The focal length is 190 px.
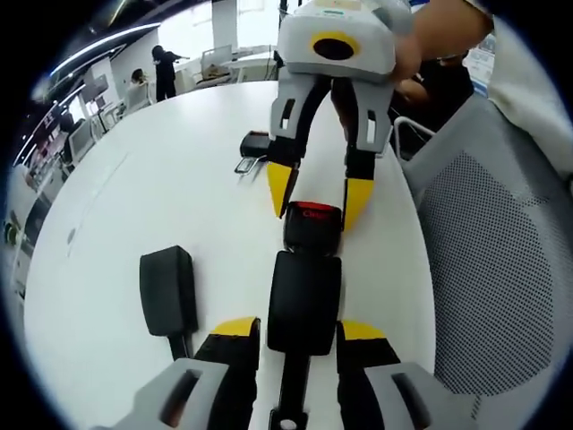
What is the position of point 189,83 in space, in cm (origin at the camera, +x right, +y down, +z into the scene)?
(-189.6, -259.9, 223.8)

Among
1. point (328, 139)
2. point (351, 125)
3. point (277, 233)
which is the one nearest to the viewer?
point (351, 125)

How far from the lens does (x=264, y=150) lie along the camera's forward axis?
0.231 meters

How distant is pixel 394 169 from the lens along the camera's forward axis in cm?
24.7

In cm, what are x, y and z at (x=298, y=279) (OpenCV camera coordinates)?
(0.2, 3.6, 13.1)

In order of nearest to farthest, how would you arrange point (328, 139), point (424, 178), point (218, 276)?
point (218, 276), point (424, 178), point (328, 139)

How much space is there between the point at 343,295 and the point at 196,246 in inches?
5.81

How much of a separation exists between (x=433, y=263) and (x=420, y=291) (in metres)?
0.058

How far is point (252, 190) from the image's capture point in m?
0.213

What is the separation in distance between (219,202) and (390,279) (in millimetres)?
199

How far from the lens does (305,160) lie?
245 mm

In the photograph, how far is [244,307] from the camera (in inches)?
5.70

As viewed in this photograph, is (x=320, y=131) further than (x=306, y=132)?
Yes

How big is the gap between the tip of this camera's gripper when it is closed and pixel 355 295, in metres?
0.062

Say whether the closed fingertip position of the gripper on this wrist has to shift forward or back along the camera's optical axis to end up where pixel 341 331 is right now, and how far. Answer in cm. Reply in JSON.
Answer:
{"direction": "back", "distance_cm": 2.4}

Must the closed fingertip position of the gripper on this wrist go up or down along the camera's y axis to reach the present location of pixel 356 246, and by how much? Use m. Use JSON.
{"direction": "up", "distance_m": 0.041}

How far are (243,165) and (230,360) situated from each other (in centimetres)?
22.4

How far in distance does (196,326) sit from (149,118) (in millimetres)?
631

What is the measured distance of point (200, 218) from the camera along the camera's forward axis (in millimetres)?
191

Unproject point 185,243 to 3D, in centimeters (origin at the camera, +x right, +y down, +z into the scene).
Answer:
(-11.4, 1.5, 17.4)

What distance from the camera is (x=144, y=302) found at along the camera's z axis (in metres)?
0.116

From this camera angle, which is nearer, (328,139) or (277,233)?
(277,233)

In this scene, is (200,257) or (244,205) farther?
(244,205)

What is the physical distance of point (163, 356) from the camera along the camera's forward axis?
111 mm

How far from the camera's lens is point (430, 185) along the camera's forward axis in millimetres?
212

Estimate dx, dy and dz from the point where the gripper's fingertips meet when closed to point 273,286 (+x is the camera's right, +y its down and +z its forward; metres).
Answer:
(-0.019, -0.017, 0.017)

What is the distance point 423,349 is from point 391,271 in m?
0.088
